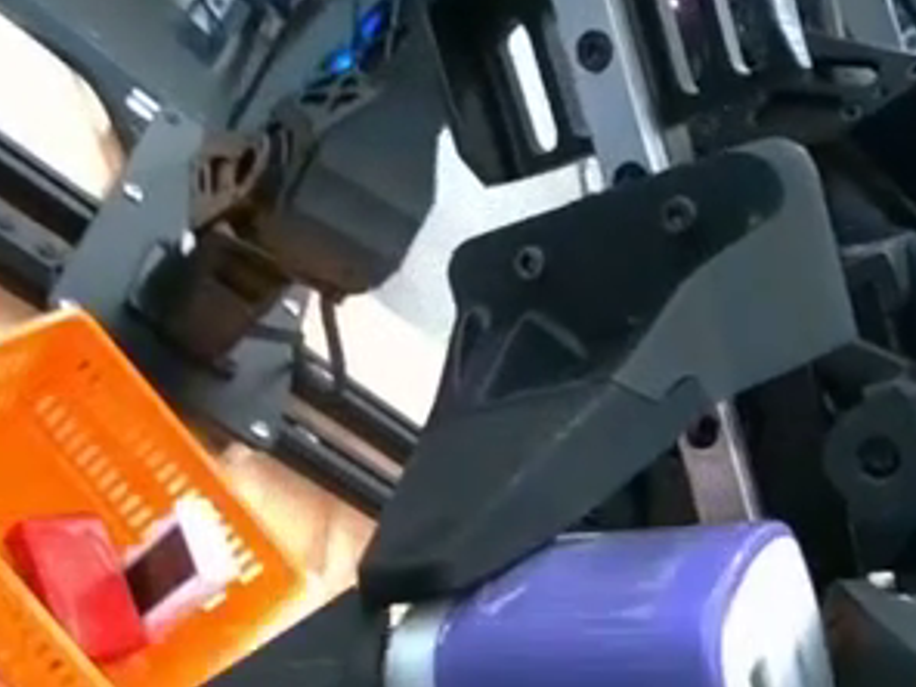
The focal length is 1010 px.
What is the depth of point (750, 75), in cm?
15.0
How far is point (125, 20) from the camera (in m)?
1.84
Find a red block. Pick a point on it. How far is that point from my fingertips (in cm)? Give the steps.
Where the fingertips would meet: at (622, 628), depth ≈ 10.9 cm
Red block: at (66, 558), depth ≈ 39.0 cm
Forward = object depth - fingertip depth = 39.0 - 10.9 = 28.1 cm
Right of the fingertips ≈ -18.9 cm
Down from the fingertips ≈ 2.1 cm
Distance = √(forward² + right² + down²) = √(28.1² + (-18.9)² + 2.1²) = 33.9 cm
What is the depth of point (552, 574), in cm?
9.5
